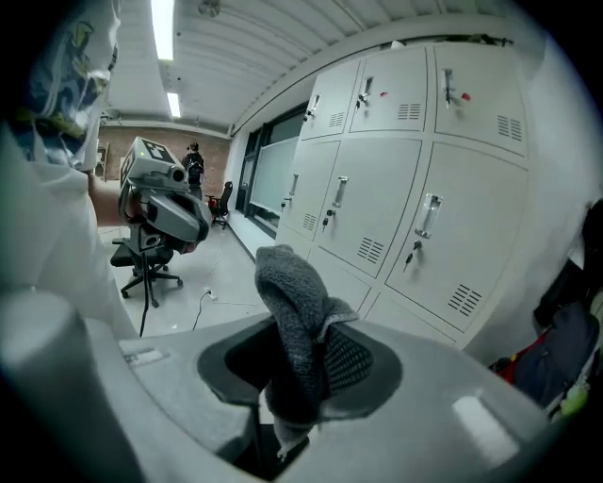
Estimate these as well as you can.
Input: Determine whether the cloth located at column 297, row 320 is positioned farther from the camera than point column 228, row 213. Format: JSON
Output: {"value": false}
